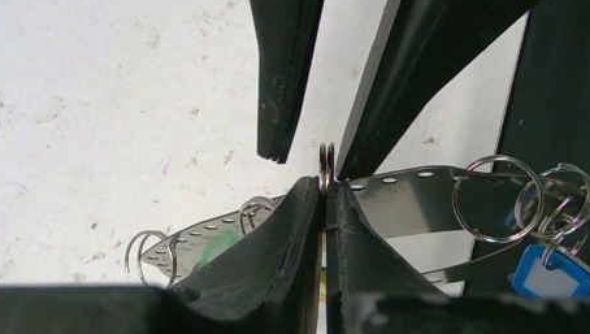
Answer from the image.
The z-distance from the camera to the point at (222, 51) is 15.5 inches.
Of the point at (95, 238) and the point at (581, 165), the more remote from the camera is the point at (95, 238).
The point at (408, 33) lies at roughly 4.6 inches from the camera.
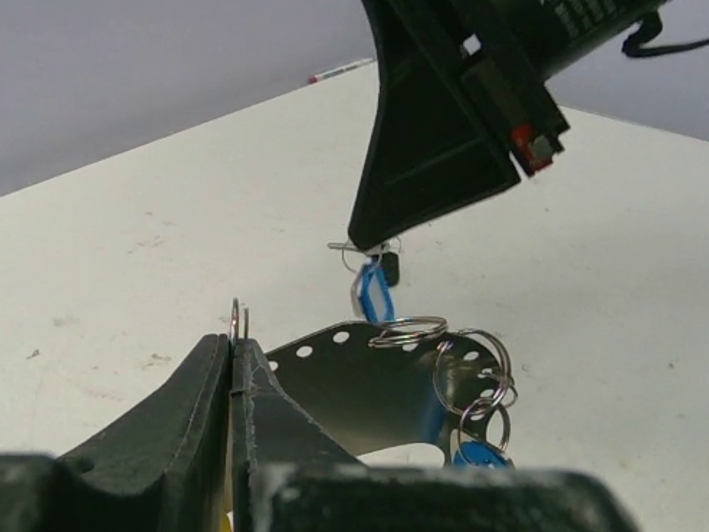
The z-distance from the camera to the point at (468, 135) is 10.0 inches.
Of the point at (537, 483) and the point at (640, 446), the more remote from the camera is the point at (640, 446).
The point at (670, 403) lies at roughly 15.8 inches from the camera.
